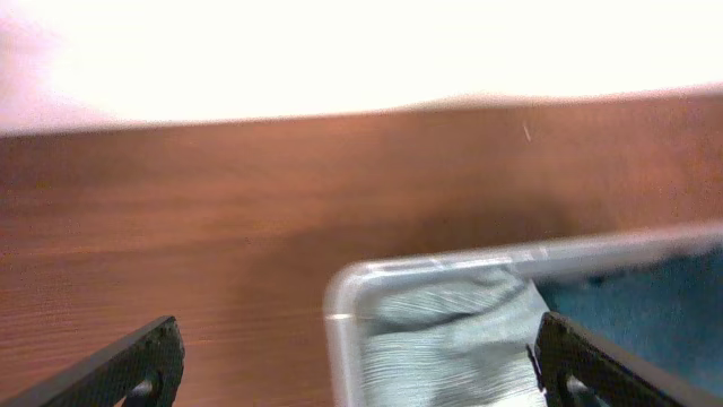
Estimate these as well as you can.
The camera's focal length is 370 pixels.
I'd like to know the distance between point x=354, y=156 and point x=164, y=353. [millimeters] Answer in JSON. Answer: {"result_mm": 377}
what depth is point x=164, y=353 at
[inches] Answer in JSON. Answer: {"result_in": 3.4}
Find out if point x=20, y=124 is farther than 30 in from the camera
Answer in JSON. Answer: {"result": false}
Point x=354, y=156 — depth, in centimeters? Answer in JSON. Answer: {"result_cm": 45.0}
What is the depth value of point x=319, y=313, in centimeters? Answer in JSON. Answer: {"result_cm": 37.3}
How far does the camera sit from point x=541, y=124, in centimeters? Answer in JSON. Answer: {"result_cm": 49.7}
